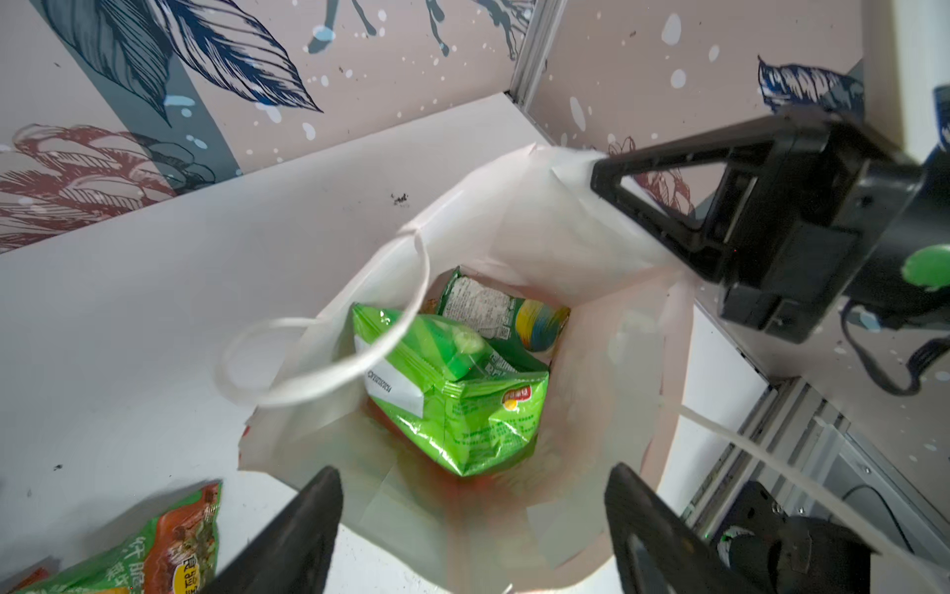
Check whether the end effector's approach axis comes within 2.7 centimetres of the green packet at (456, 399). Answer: No
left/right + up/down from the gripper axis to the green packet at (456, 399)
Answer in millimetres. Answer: Left: 8 millimetres, down: 54 millimetres
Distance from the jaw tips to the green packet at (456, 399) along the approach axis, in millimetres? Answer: 87 millimetres
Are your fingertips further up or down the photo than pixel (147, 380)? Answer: Down
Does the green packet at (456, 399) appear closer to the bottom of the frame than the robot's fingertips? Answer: No
